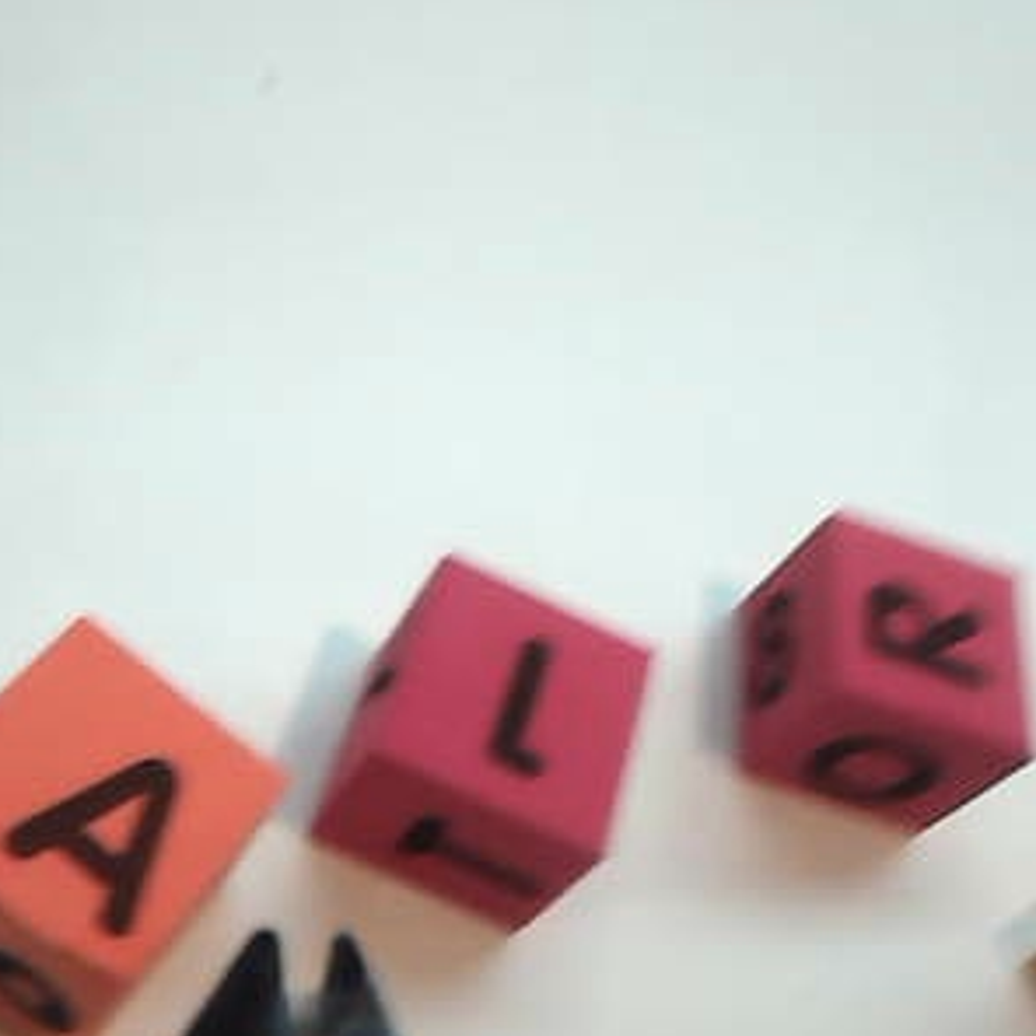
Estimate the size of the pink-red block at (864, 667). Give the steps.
True span ≈ 7.3 cm
Endpoints: (739, 623), (1026, 724)
Apparent span = √((1026 - 739)² + (724 - 623)²) = 304 px
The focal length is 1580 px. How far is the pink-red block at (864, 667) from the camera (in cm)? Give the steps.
Depth = focal length · true span / apparent span = 1580 · 7.3 / 304 = 37.9 cm
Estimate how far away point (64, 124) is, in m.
0.444
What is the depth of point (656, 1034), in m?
0.340
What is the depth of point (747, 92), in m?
0.557
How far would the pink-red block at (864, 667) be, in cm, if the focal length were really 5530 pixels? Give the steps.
Depth = focal length · true span / apparent span = 5530 · 7.3 / 304 = 132.8 cm
